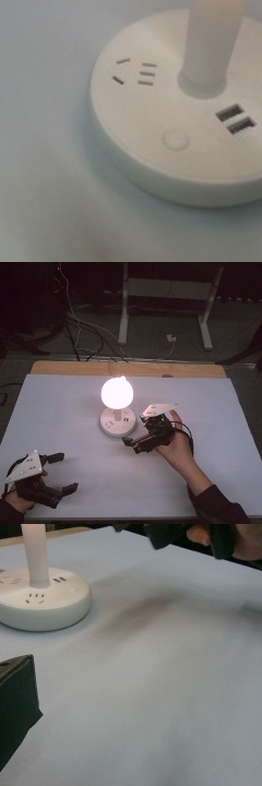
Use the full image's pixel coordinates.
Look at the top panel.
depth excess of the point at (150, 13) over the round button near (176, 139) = 0.089 metres
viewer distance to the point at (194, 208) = 0.196 metres
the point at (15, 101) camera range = 0.229 metres
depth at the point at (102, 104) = 0.193 metres
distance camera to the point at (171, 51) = 0.212 metres
